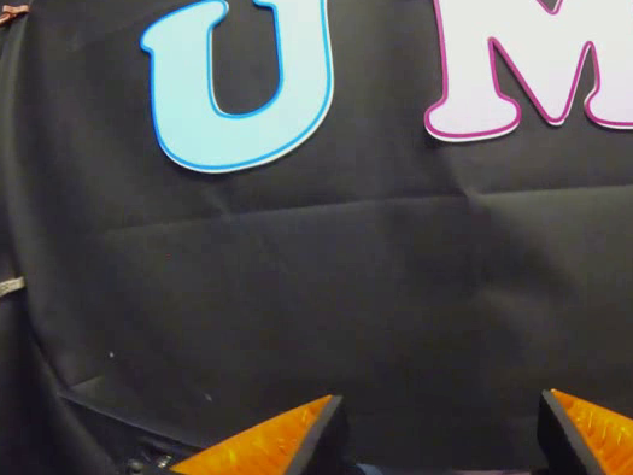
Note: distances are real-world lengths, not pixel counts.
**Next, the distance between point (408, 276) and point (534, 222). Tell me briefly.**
The Euclidean distance from point (408, 276) to point (534, 222) measures 178 mm.

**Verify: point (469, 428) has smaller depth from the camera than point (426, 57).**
nope

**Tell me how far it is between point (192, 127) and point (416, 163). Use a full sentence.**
In the real scene, point (192, 127) and point (416, 163) are separated by 318 mm, point to point.

